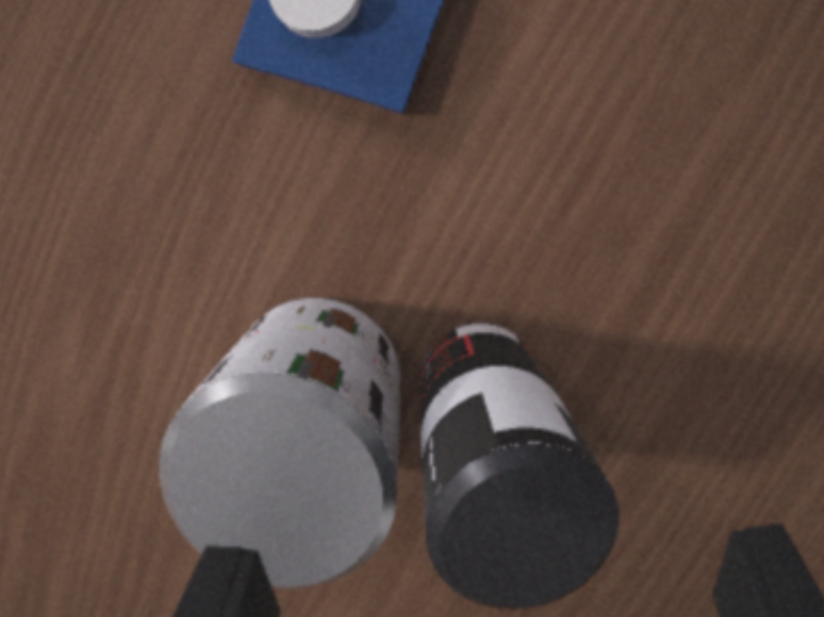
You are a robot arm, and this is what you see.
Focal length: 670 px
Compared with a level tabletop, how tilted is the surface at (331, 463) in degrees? 0
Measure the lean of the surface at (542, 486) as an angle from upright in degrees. 90
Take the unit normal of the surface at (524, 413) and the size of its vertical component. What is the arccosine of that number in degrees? 90
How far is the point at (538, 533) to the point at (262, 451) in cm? 8
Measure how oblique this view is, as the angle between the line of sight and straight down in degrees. 13
